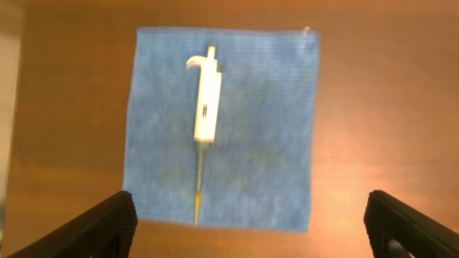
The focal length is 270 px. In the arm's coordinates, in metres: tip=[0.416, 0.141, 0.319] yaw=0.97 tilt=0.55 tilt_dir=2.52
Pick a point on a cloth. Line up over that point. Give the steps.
Cloth: at (257, 162)
Where the gripper would land: (254, 147)
Offset right in the image ≈ 0.004 m
Offset up in the image ≈ -0.022 m
Image right, in the arm's axes = (cos(yaw), sin(yaw)) = (cos(0.97), sin(0.97)) = (0.565, 0.825)
Image up, in the arm's axes = (-sin(yaw), cos(yaw)) = (-0.825, 0.565)
Move = offset right · image right + offset up · image up = 0.004 · (0.565, 0.825) + (-0.022) · (-0.825, 0.565) = (0.020, -0.009) m
Goal = tip + move = (0.416, 0.141) + (0.020, -0.009) = (0.436, 0.132) m
Length of the move = √(0.020² + (-0.009)²) = 0.022 m
Already lined up (within 0.02 m)? 0.022 ≥ 0.02, so no
